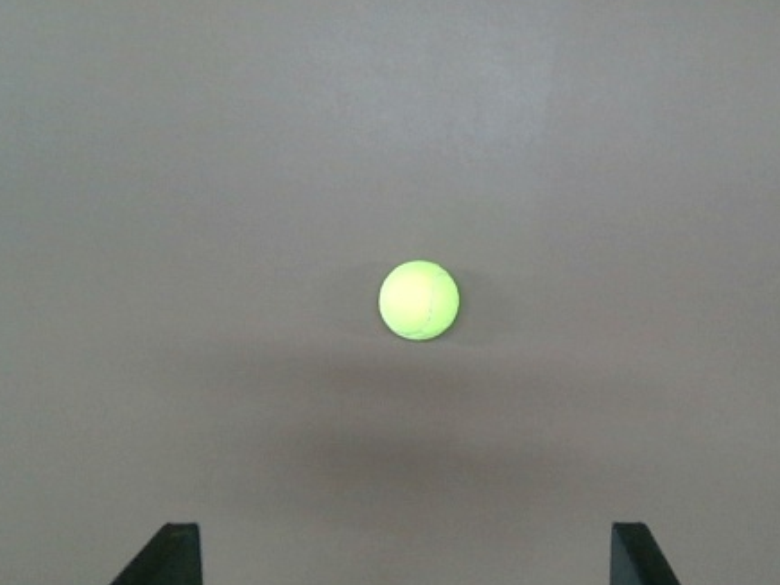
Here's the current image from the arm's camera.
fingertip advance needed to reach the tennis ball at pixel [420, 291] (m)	0.401
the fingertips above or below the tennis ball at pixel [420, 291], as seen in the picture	below
